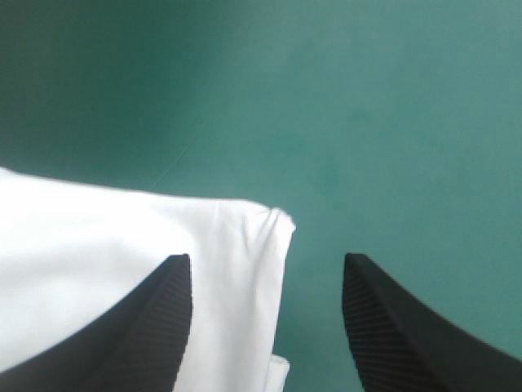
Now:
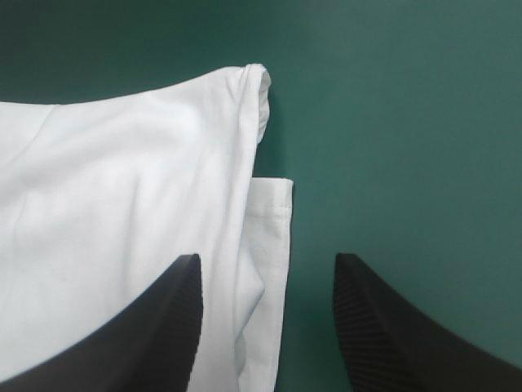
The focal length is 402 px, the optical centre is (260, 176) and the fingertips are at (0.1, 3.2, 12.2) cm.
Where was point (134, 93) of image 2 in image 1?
[121, 188]
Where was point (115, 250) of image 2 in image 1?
out of view
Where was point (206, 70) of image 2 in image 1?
[216, 194]
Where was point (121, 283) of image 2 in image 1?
out of view
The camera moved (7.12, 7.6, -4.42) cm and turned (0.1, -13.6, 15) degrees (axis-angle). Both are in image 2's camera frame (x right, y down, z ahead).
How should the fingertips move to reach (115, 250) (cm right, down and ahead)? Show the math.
In image 1: out of view, so can't triangulate
Depth: about 25.4 cm
Right of the camera = (x - centre x) * depth / focal length = (115 - 260) * 25.4 / 402 = -9.2 cm
Down from the camera = (y - centre y) * depth / focal length = (250 - 176) * 25.4 / 402 = 4.7 cm
Offset = (right, down, depth) - fingertips = (-9.2, 4.7, 25.4) - (0.1, 3.2, 12.2) = (-9.3, 1.5, 13.2) cm
Between the fingers? no
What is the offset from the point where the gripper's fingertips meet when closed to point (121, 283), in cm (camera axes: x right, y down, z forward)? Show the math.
In image 1: out of view, so can't triangulate
Depth: about 24.6 cm
Right of the camera = (x - centre x) * depth / focal length = (121 - 260) * 24.6 / 402 = -8.5 cm
Down from the camera = (y - centre y) * depth / focal length = (283 - 176) * 24.6 / 402 = 6.5 cm
Offset = (right, down, depth) - fingertips = (-8.5, 6.5, 24.6) - (0.1, 3.2, 12.2) = (-8.6, 3.3, 12.4) cm
Between the fingers? no
